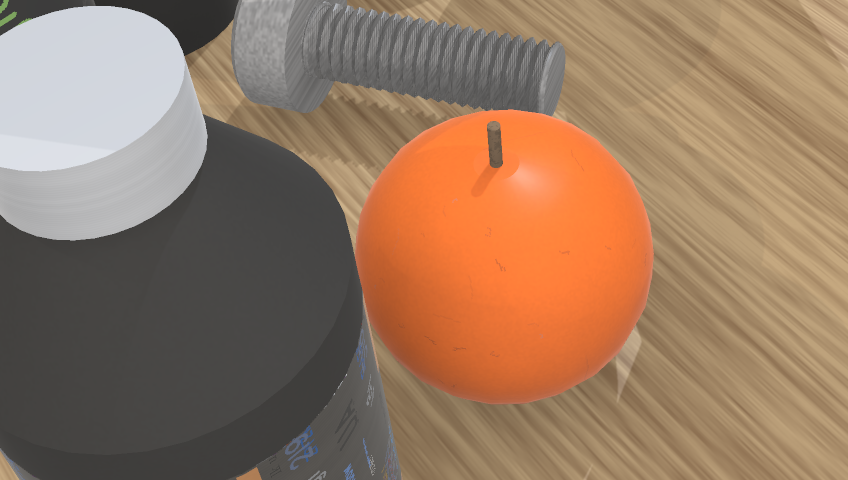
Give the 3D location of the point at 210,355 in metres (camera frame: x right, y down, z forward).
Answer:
(-0.029, 0.015, 0.173)

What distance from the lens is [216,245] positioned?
173 mm

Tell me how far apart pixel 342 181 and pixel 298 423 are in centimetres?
14.3

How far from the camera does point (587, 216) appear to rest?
0.794ft

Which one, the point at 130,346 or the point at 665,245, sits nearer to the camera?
the point at 130,346

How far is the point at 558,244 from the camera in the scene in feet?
0.783

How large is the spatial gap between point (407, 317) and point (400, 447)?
0.039m

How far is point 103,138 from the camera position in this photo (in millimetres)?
157

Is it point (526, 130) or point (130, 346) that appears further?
point (526, 130)

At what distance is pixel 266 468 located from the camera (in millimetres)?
188

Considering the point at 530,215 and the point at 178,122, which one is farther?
the point at 530,215

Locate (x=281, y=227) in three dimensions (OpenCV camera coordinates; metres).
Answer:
(-0.020, -0.002, 0.182)

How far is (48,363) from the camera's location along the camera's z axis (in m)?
0.172

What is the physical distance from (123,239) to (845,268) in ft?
0.602

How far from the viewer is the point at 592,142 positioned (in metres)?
0.258

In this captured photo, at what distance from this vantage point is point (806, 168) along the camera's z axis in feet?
1.024

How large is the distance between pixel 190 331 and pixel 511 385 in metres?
0.093
